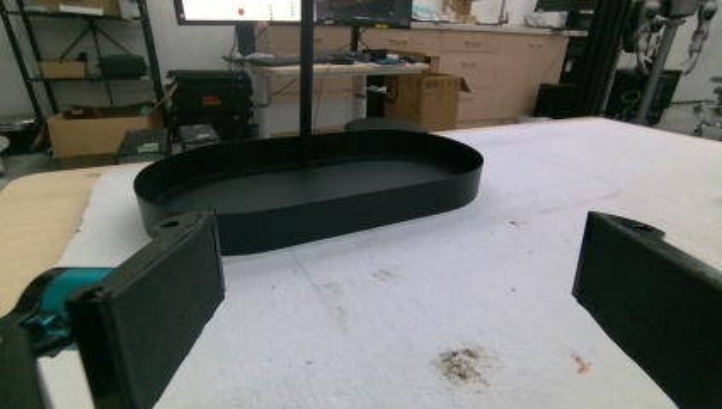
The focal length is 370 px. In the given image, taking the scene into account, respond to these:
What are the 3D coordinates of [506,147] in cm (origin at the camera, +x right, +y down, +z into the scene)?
(19.3, -7.6, 49.1)

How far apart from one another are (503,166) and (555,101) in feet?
9.903

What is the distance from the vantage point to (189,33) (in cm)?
264.6

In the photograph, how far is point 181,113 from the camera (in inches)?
96.92

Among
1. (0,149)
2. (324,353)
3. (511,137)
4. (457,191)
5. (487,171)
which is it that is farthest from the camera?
(0,149)

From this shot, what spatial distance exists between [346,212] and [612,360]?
16.9 cm

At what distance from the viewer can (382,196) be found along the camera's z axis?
0.878 feet

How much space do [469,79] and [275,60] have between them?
186.6 centimetres

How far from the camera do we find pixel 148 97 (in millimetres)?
2618

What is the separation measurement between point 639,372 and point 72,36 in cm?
326.0

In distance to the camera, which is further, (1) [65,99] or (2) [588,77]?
(1) [65,99]

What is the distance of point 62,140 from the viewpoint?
201.8 cm

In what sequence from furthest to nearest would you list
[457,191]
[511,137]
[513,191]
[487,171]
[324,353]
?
[511,137]
[487,171]
[513,191]
[457,191]
[324,353]

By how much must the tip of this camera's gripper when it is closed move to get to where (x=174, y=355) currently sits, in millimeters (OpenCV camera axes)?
(-47, 23, -39)

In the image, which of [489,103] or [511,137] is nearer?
[511,137]

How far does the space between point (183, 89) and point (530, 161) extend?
247.9cm

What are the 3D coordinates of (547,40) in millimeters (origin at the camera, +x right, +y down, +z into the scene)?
(1533, -1355, 3022)

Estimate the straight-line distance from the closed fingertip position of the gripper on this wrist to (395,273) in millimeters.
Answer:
119

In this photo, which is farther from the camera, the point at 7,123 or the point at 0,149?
the point at 7,123

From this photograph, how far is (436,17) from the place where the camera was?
263.2 centimetres

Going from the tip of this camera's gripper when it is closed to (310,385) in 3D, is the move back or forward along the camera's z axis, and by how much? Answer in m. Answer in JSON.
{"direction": "forward", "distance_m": 0.041}

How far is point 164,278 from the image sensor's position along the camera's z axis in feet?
0.236

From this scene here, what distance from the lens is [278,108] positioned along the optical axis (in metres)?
1.780

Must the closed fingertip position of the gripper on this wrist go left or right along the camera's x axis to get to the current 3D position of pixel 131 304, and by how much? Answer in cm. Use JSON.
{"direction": "left", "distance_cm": 4.8}

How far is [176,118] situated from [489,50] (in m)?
2.338

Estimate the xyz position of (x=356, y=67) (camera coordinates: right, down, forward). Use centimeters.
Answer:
(-1.9, -57.0, 153.2)

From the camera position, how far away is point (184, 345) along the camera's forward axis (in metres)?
0.078
